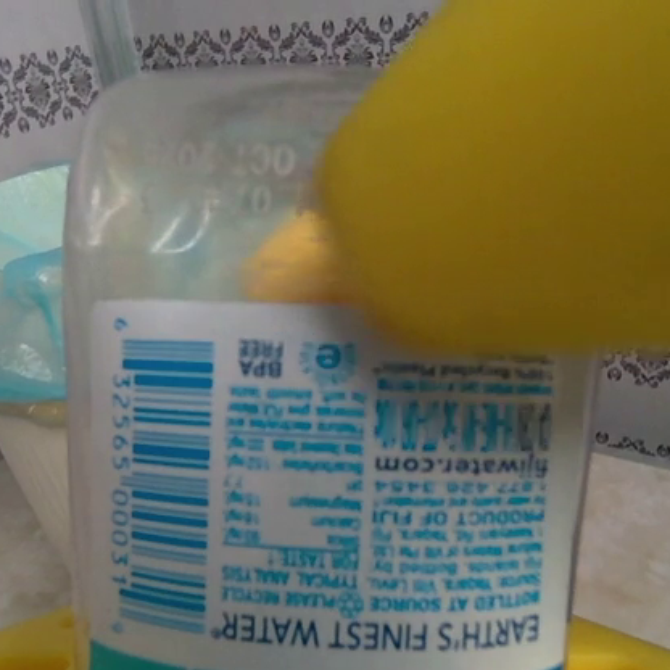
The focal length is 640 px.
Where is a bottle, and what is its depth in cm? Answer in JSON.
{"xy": [324, 516], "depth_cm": 4.7}
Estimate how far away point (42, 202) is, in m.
0.494
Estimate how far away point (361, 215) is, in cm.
3.9
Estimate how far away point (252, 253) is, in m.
0.049
